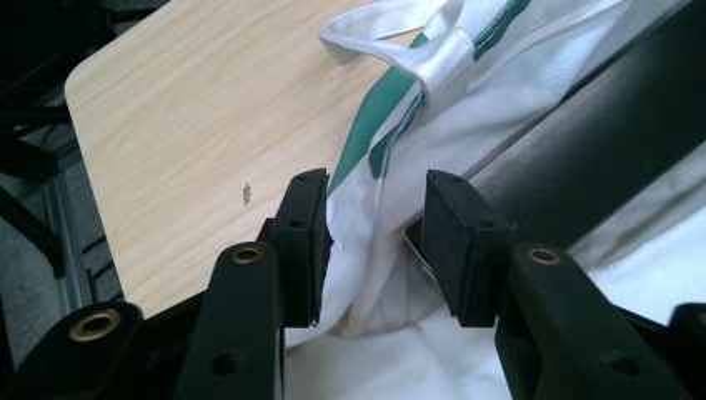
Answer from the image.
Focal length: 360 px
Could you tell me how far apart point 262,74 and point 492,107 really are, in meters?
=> 0.187
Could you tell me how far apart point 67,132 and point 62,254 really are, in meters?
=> 0.435
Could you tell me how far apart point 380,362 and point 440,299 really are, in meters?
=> 0.048
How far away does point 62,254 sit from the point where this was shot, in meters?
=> 1.066
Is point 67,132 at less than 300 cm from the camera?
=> yes
